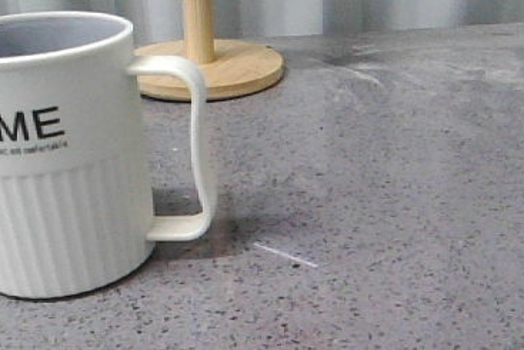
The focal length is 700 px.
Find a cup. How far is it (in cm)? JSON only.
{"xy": [46, 153], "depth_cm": 24.4}
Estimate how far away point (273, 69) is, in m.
0.519
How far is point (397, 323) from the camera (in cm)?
25.3
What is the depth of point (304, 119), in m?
0.452
